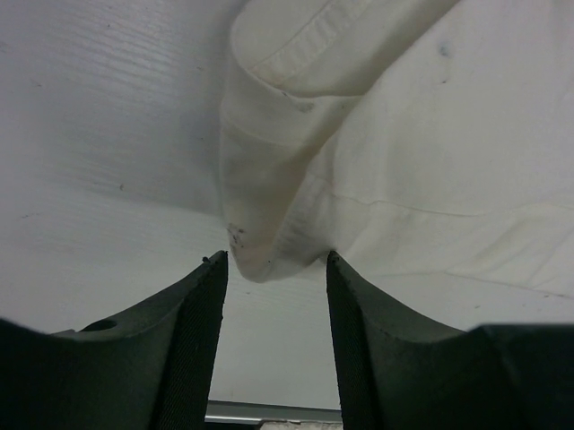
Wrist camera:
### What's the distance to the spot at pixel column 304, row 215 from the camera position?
15.9 centimeters

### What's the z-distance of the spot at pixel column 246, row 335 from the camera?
22.2 centimeters

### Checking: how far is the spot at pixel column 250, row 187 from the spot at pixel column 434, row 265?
11.5 centimeters

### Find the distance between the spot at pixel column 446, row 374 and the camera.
4.4 centimeters

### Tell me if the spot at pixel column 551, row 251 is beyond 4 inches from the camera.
yes

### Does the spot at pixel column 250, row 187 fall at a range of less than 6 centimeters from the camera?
no

